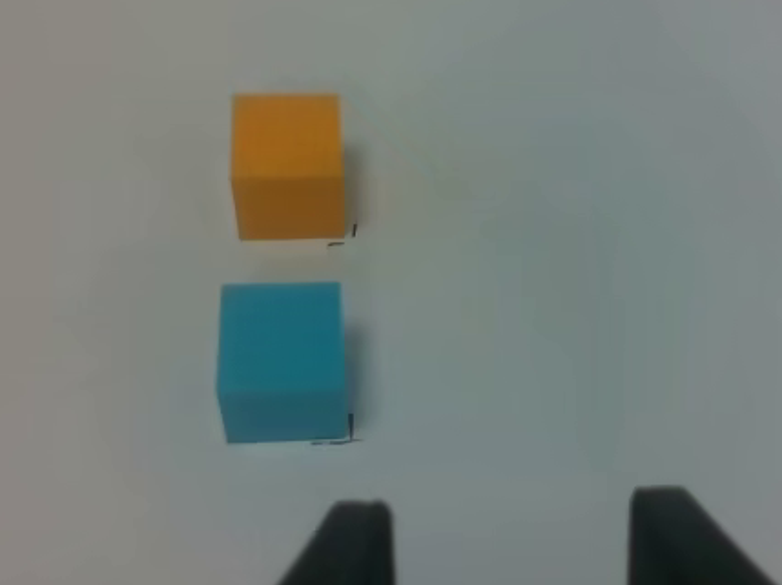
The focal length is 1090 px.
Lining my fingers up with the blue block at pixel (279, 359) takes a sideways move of 61 mm left.
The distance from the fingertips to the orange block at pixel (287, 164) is 295 mm.
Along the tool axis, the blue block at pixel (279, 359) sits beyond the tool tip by 219 mm.
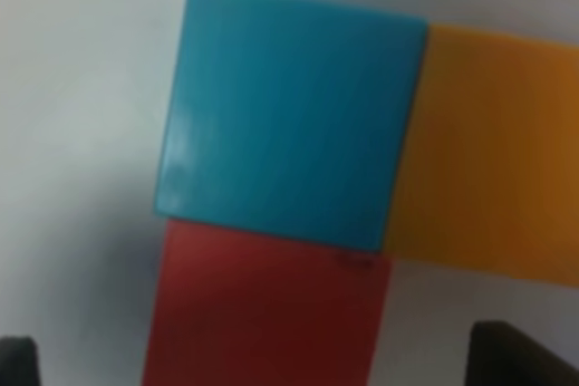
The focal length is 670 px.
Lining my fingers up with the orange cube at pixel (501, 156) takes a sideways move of 45 mm right.
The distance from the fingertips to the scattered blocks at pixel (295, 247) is 23 mm.
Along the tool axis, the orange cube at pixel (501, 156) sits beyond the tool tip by 14 mm.
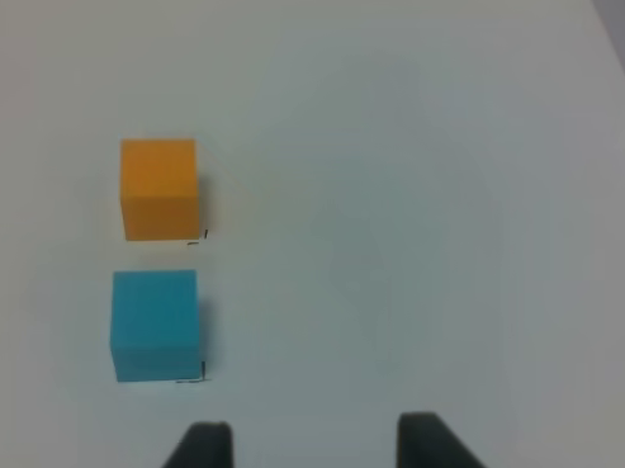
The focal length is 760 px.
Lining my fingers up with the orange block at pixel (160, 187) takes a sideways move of 65 mm left.
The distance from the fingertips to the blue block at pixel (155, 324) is 244 mm.
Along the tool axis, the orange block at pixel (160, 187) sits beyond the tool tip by 285 mm.
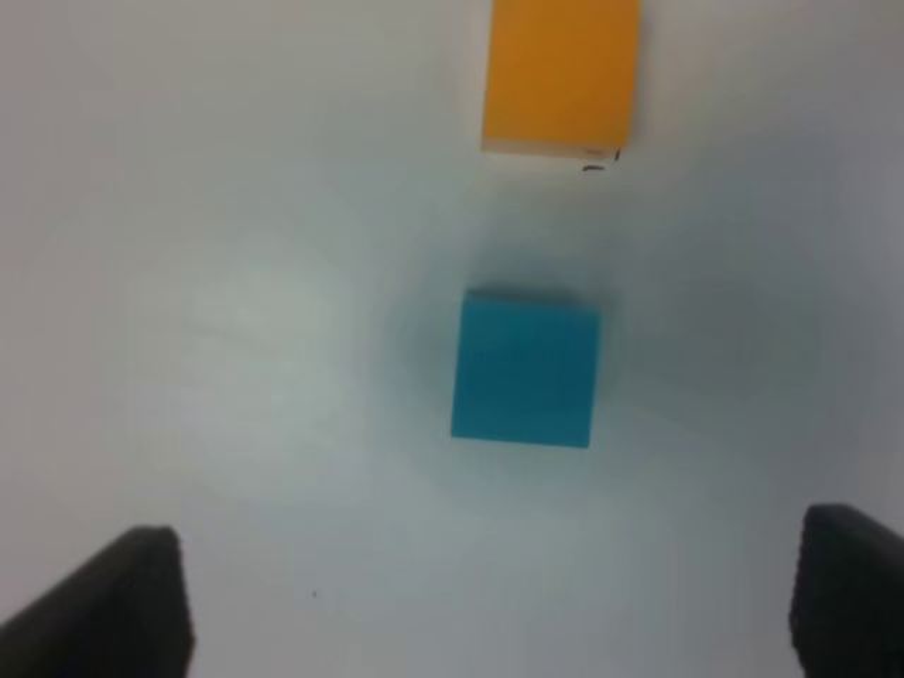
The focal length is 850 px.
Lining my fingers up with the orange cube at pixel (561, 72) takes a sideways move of 26 mm right.
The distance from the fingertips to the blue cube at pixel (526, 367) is 124 mm.
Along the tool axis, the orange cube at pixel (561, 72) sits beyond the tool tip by 140 mm.
